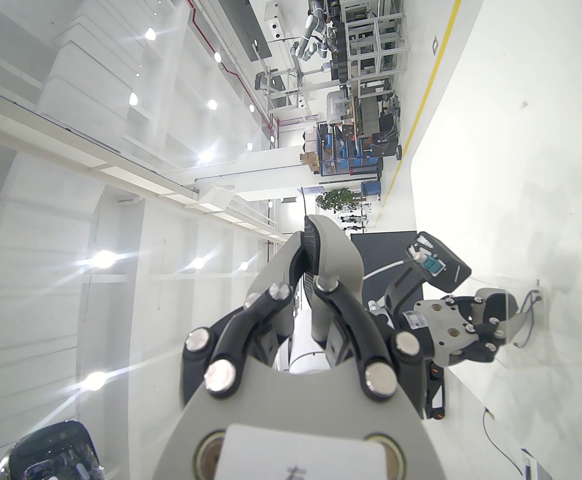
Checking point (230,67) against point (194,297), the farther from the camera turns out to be point (230,67).
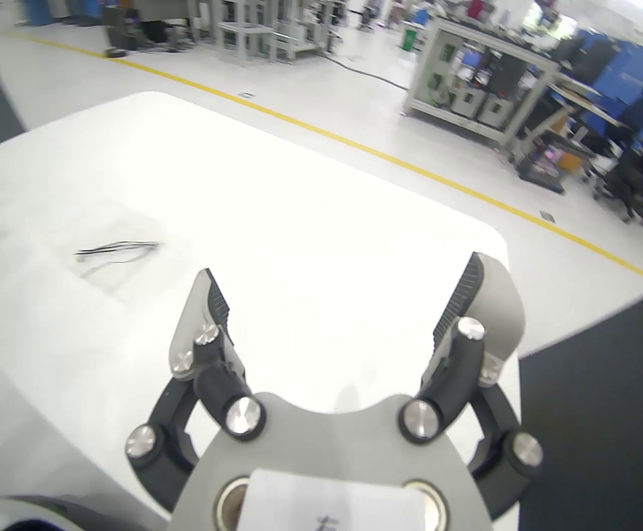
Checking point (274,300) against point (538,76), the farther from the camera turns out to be point (538,76).
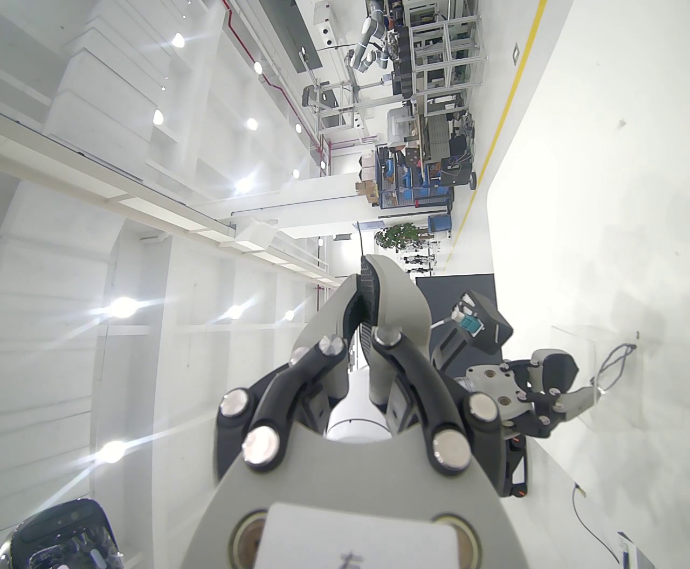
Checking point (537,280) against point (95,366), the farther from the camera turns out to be point (95,366).
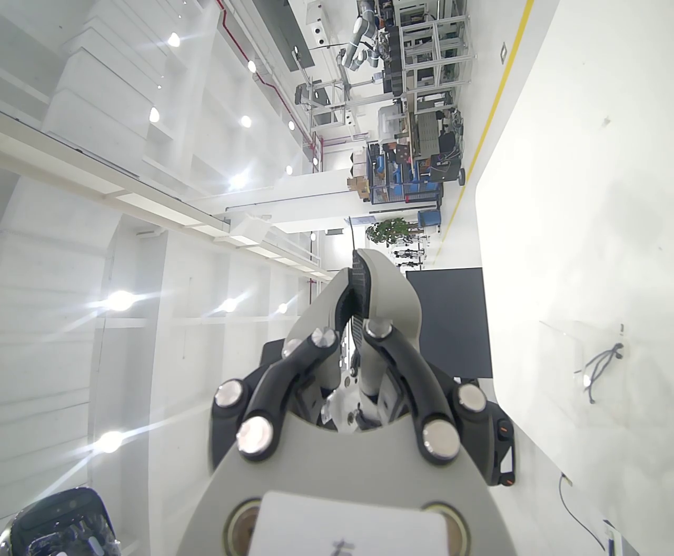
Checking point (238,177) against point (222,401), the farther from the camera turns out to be point (238,177).
